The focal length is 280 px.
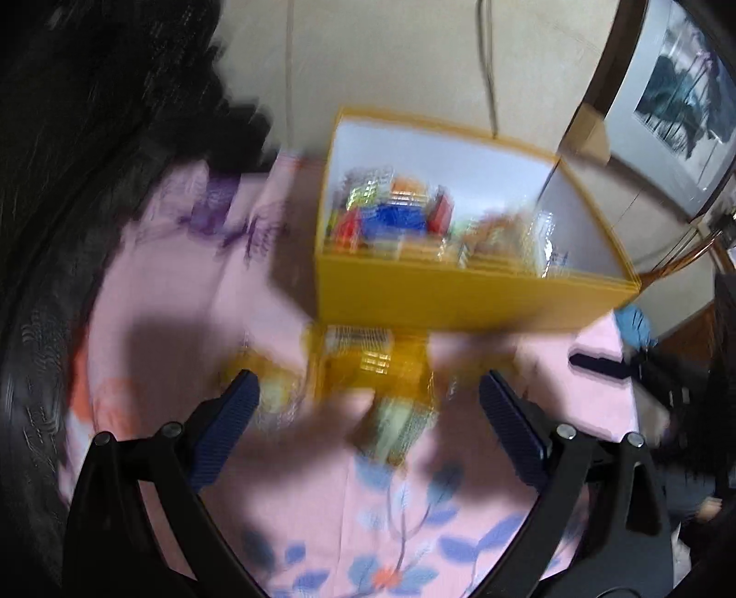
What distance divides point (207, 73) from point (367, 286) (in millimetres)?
335

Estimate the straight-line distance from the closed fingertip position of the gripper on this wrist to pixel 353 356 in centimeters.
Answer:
8.4

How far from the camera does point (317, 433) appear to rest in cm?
21.4

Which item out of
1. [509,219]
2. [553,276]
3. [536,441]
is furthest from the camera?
[509,219]

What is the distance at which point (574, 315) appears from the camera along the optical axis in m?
0.235

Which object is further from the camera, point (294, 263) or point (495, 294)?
point (294, 263)

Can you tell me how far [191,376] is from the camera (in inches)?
8.63

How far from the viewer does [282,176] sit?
38.4cm

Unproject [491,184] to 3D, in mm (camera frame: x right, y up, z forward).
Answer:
(183, 158, 365)

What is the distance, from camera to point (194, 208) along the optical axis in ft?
1.077

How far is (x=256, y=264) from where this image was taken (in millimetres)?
293

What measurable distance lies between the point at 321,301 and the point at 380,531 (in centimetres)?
20.0

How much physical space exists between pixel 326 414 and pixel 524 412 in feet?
0.592

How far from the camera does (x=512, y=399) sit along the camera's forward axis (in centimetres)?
8.8

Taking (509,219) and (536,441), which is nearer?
(536,441)

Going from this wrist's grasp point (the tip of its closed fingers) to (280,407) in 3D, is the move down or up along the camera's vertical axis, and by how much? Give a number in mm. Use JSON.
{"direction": "down", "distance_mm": 54}

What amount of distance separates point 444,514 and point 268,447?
0.534 ft

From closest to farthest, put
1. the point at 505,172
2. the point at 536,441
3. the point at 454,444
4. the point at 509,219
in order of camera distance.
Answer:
the point at 536,441 → the point at 454,444 → the point at 509,219 → the point at 505,172

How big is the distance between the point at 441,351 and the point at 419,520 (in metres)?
0.163

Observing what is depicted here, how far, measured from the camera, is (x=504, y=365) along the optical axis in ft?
0.852

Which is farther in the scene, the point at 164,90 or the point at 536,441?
the point at 164,90

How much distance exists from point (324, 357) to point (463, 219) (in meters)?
0.270

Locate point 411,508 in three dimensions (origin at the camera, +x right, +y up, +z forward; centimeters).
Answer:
(3.7, -18.2, 18.5)

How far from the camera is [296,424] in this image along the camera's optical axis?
0.705 ft

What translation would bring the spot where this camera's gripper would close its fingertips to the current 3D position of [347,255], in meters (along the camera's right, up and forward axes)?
(-0.011, 0.057, 0.034)

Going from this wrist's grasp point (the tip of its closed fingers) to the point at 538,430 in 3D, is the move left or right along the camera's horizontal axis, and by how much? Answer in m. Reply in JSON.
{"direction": "right", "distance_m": 0.053}

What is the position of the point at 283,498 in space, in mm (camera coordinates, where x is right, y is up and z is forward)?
(-68, -168, 178)
